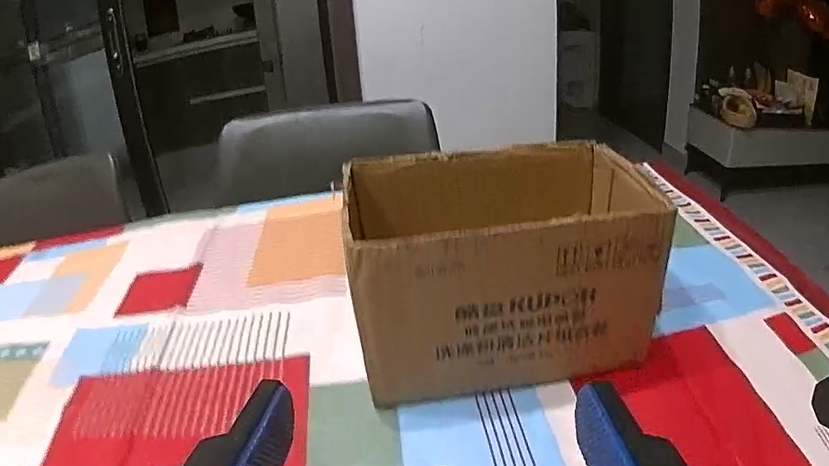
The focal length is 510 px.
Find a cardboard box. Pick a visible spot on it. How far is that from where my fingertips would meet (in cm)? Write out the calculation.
Where the fingertips would meet: pixel (433, 390), depth ≈ 13.1 cm
Cardboard box: pixel (512, 266), depth ≈ 33.4 cm
Ahead = object depth - fingertip depth = 33.4 - 13.1 = 20.3 cm
Right of the fingertips ≈ 5.1 cm
Down from the fingertips ≈ -2.8 cm
Straight-line distance = √(ahead² + right² + down²) = √(20.3² + 5.1² + (-2.8)²) = 21.1 cm
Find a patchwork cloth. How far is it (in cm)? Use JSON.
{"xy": [62, 372], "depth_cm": 43.5}
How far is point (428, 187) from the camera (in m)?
0.45
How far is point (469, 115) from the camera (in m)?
1.52
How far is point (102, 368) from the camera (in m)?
0.44
